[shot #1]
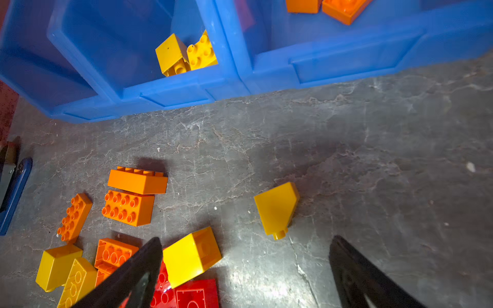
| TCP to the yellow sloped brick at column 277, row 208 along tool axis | 0.04 m |
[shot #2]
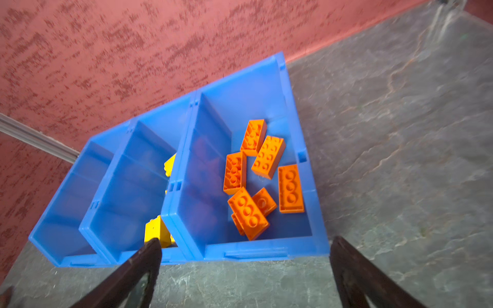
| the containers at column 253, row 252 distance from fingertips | 0.11 m |
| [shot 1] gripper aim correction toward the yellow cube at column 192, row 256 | Left 0.04 m and down 0.06 m |
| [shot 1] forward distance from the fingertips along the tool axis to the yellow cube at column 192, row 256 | 0.03 m |
